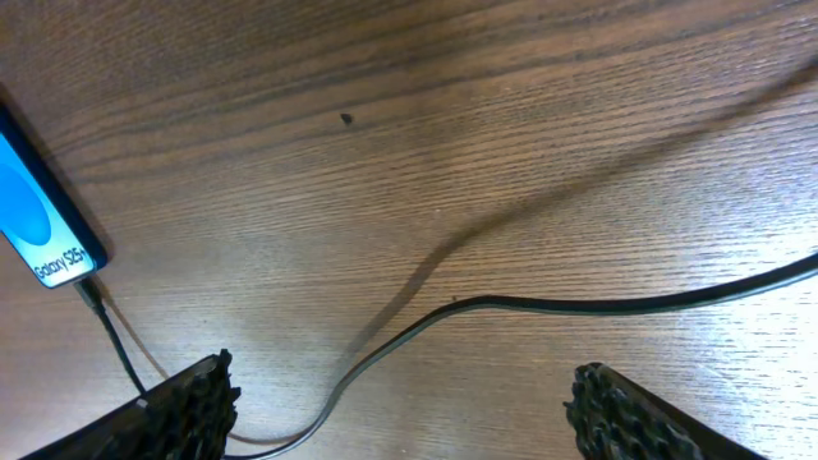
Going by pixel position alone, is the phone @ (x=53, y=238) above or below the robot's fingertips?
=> above
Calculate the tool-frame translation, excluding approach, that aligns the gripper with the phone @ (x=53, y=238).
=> left 21.7 cm; down 3.9 cm
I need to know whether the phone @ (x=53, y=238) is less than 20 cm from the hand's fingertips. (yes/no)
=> no
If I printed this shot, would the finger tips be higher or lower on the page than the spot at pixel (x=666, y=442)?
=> higher
